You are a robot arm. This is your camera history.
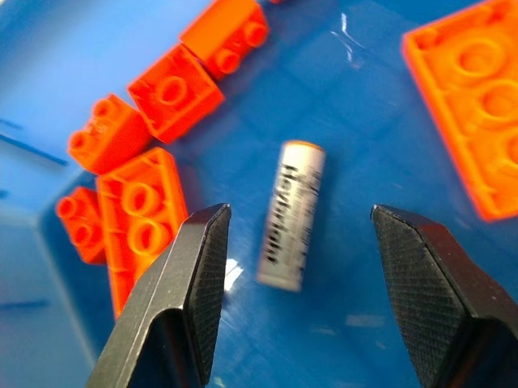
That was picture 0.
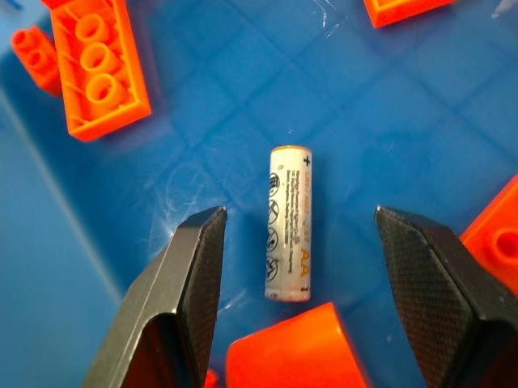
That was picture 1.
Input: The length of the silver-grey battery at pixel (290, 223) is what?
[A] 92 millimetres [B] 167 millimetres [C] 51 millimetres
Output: C
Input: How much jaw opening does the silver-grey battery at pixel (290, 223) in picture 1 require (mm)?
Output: 14 millimetres
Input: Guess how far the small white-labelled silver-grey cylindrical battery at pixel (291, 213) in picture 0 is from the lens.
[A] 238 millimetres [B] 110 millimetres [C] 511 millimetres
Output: B
